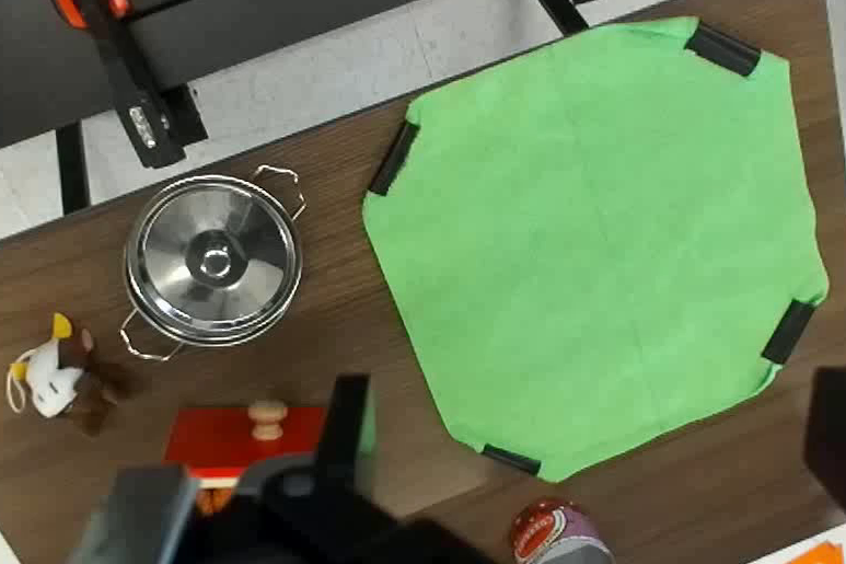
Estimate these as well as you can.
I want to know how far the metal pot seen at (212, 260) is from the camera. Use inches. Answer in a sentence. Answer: From the viewpoint of this photo, the metal pot seen at (212, 260) is 18.7 inches away.
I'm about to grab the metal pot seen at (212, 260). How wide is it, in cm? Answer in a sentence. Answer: Width-wise, the metal pot seen at (212, 260) comes in at 10.0 centimeters.
